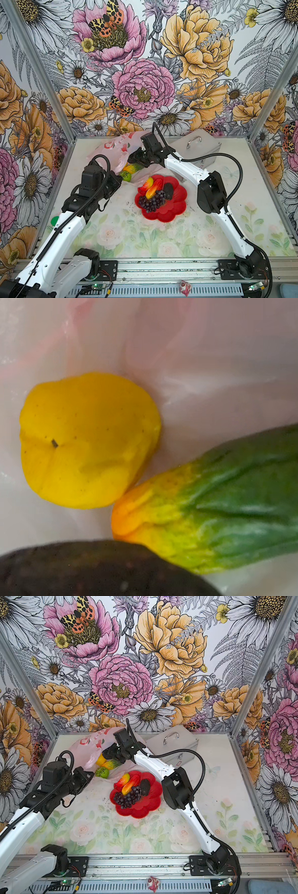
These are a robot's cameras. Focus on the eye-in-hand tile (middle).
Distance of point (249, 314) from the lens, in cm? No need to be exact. around 18 cm
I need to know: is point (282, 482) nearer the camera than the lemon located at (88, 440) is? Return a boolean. true
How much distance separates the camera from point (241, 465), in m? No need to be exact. around 0.15 m
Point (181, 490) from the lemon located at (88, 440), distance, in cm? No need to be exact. around 5 cm
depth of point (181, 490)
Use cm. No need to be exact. around 16 cm
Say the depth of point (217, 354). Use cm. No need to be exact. around 19 cm
